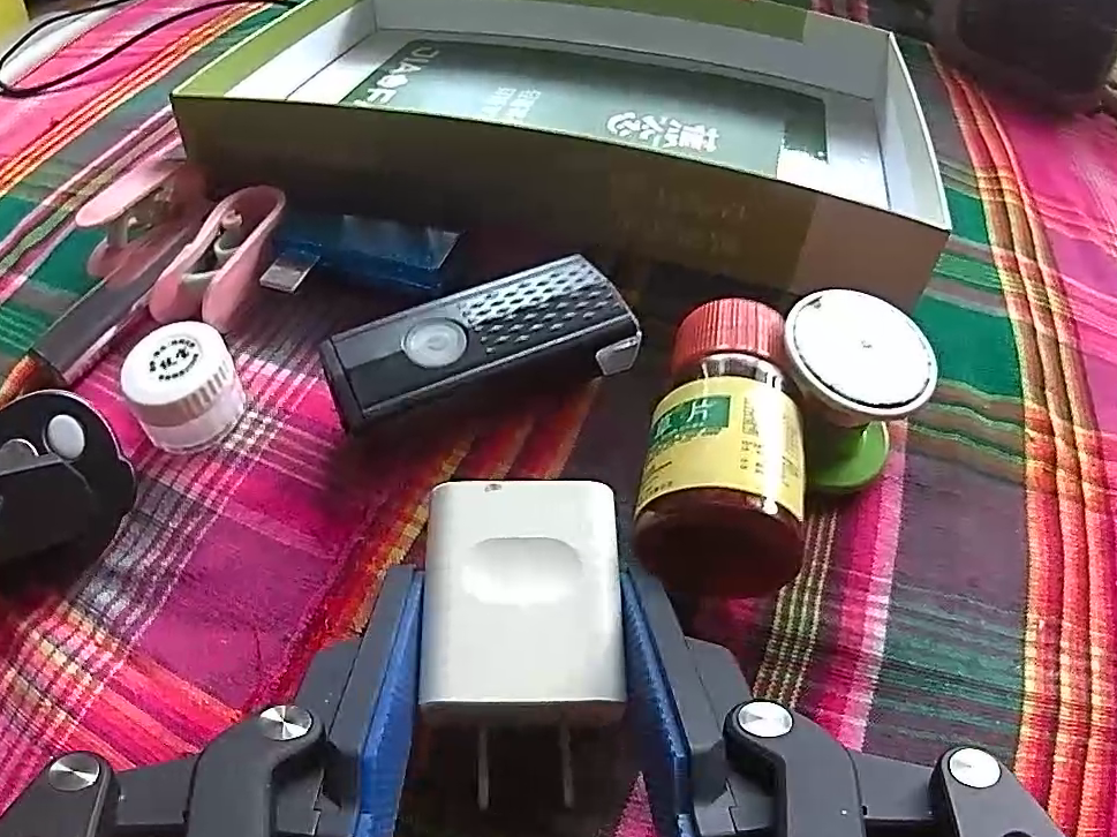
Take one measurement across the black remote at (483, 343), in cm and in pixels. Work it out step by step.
Physical size ≈ 6.4 cm
Edges: (330, 388), (626, 303)
Size in the image = √((626 - 330)² + (388 - 303)²) = 308 px
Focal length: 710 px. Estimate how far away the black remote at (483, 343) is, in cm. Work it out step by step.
Distance from the camera = focal length × physical size / size in the image = 710 × 6.4 / 308 = 14.8 cm
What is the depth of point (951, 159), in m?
0.240
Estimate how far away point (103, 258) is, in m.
0.192
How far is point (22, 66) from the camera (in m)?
0.356
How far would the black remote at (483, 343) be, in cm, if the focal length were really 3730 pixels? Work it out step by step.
Distance from the camera = focal length × physical size / size in the image = 3730 × 6.4 / 308 = 77.5 cm
